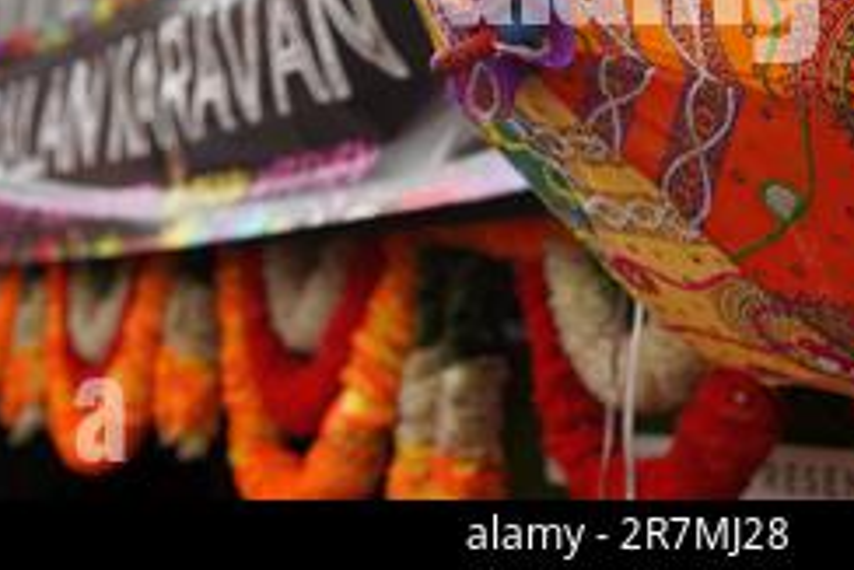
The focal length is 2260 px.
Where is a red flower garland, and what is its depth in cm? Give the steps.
Pixel: (701, 424)
Opposite edges: (533, 372), (754, 470)
Span in pixels = sqrt((754 - 533)**2 + (470 - 372)**2) = 242 px
Actual span ~ 39.0 cm
Depth = focal length * actual span / span in pixels = 2260 * 39.0 / 242 = 364.2 cm
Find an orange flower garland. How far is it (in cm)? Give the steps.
Pixel: (344, 417)
Opposite edges: (257, 498), (414, 253)
Span in pixels = sqrt((414 - 257)**2 + (498 - 253)**2) = 291 px
Actual span ~ 56.1 cm
Depth = focal length * actual span / span in pixels = 2260 * 56.1 / 291 = 435.7 cm
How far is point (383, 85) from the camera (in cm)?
406.9
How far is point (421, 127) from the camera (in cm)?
396.8
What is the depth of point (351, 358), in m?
4.428
